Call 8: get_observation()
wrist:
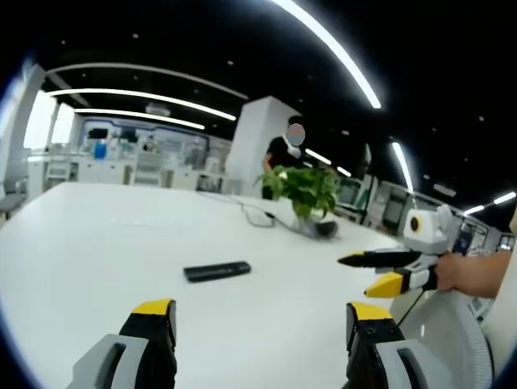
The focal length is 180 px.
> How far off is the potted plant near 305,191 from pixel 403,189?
~434.6 cm
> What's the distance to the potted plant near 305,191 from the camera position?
The potted plant near 305,191 sits about 73.9 cm away.
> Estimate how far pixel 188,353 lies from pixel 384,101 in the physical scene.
~357.2 cm
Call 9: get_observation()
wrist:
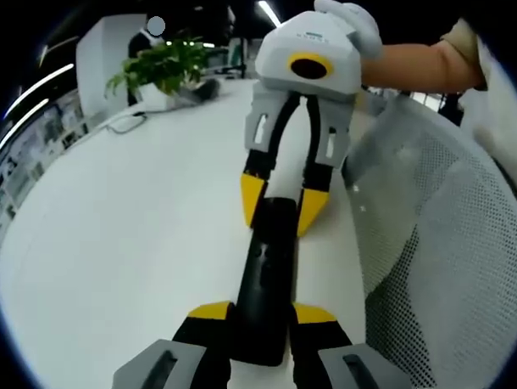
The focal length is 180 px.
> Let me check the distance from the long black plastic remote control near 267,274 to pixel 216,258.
I get 5.7 cm.
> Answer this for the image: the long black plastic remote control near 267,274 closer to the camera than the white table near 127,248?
yes
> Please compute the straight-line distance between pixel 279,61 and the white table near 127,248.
About 22.5 cm apart.
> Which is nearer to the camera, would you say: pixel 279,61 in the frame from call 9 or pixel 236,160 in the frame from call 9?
Pixel 279,61 in the frame from call 9 is closer to the camera.
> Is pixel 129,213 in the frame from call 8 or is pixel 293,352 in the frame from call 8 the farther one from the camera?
Pixel 129,213 in the frame from call 8 is deeper.
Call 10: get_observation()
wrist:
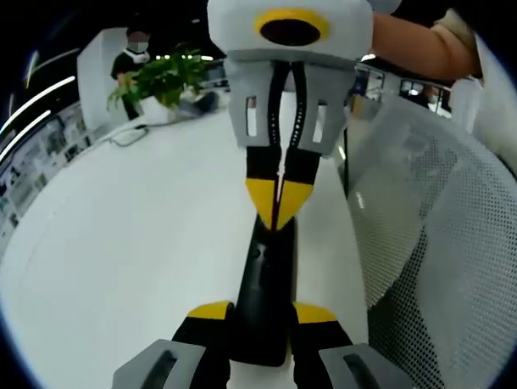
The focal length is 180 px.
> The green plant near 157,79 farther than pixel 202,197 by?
21.7 cm, approximately.
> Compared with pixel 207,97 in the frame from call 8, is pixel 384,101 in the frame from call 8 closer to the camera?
yes
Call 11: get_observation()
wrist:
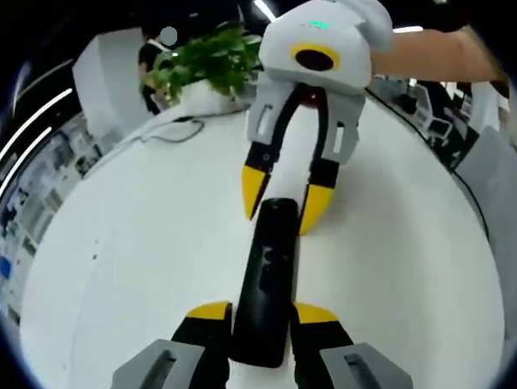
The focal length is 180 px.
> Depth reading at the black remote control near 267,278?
11.4 cm or so.
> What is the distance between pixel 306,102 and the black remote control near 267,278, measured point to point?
Just about 15.7 cm.
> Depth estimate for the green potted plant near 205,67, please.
It's 37.8 cm away.
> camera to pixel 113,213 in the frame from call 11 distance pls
About 25.2 cm.
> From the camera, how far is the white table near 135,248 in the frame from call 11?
About 18.5 cm from the camera.
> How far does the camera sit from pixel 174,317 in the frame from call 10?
10.8 cm, roughly.
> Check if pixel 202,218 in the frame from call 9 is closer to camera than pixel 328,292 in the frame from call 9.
no
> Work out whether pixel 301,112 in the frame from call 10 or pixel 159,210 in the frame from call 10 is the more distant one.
The farther one is pixel 159,210 in the frame from call 10.
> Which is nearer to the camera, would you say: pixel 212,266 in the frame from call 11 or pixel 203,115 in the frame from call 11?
That's pixel 212,266 in the frame from call 11.
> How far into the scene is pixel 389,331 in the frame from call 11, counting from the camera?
Estimated at 8.3 cm.
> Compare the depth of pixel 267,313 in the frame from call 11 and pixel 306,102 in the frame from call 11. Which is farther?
My answer is pixel 306,102 in the frame from call 11.
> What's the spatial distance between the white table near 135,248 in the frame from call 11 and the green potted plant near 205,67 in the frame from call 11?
Approximately 45.4 cm.
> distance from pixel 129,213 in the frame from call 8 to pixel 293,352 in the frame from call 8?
Straight line: 61.4 cm.
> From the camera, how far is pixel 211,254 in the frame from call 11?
Depth: 16.8 cm.
